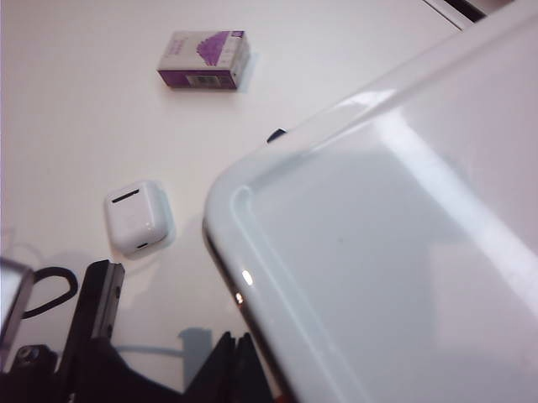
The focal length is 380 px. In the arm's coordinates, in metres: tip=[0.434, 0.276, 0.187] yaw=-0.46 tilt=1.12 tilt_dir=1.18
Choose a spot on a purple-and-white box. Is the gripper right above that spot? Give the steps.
Purple-and-white box: pixel (203, 58)
Going straight down, the gripper lands at: (292, 402)
Gap right in the image: about -0.079 m
Gap up in the image: about 0.277 m
Image right, in the arm's axes = (cos(yaw), sin(yaw)) = (cos(-0.46), sin(-0.46)) = (0.896, -0.444)
Image up, in the arm's axes = (-sin(yaw), cos(yaw)) = (0.444, 0.896)
Move = gap right * image right + gap up * image up = -0.079 * (0.896, -0.444) + 0.277 * (0.444, 0.896) = (0.052, 0.283) m
Target = tip + move = (0.434, 0.276) + (0.052, 0.283) = (0.486, 0.559) m
Distance to move = sqrt(0.052^2 + 0.283^2) = 0.288 m
Lined up (within 0.02 m)? 0.288 >= 0.02, so no
